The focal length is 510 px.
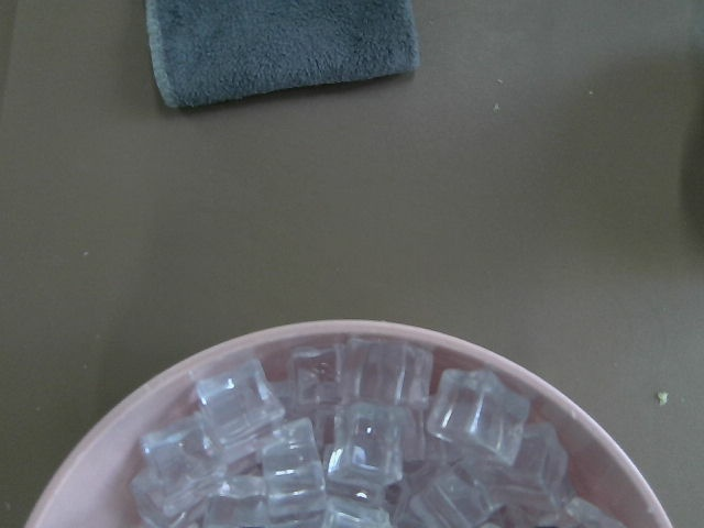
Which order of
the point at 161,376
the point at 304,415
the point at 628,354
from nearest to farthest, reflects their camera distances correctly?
1. the point at 161,376
2. the point at 304,415
3. the point at 628,354

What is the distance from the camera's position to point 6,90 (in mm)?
250

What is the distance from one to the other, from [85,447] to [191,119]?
0.525 feet

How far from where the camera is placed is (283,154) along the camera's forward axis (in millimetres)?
248

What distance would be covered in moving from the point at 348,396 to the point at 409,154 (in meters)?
0.128

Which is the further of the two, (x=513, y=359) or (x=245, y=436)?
(x=513, y=359)

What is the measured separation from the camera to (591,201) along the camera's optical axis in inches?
9.73

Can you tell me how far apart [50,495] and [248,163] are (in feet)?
0.519

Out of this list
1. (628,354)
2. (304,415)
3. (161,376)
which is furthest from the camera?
(628,354)

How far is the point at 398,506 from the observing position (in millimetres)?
185

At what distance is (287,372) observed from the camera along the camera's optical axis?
0.557ft

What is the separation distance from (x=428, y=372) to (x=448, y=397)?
0.038 ft

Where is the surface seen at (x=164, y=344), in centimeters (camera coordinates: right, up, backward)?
(-9.1, -4.0, -24.4)

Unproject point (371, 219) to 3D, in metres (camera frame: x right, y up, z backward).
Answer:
(0.009, 0.021, -0.247)

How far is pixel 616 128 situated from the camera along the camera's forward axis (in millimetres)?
249

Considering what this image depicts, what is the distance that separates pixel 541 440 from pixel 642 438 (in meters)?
0.116

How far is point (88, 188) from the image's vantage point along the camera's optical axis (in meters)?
0.248

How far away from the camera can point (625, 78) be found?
0.251 meters

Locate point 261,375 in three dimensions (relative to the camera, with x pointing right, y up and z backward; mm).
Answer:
(-31, -38, -170)

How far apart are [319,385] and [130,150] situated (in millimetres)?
157

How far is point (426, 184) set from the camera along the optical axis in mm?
247

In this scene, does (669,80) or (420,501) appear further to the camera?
(669,80)
